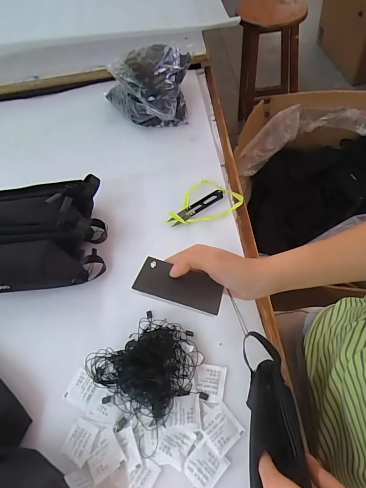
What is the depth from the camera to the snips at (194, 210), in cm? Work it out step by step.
Edges: (172, 224), (223, 193)
Physical span across the line of sight ≈ 9.9 cm
Apparent span = √((223 - 172)² + (224 - 193)²) = 60 px
Focal length ≈ 320 px
Depth = focal length × physical span / apparent span = 320 × 9.9 / 60 = 52.8 cm
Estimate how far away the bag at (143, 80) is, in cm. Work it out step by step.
Edges: (105, 95), (183, 95)
Physical span across the line of sight ≈ 15.6 cm
Apparent span = 183 - 105 = 78 px
Depth = focal length × physical span / apparent span = 320 × 15.6 / 78 = 64.0 cm
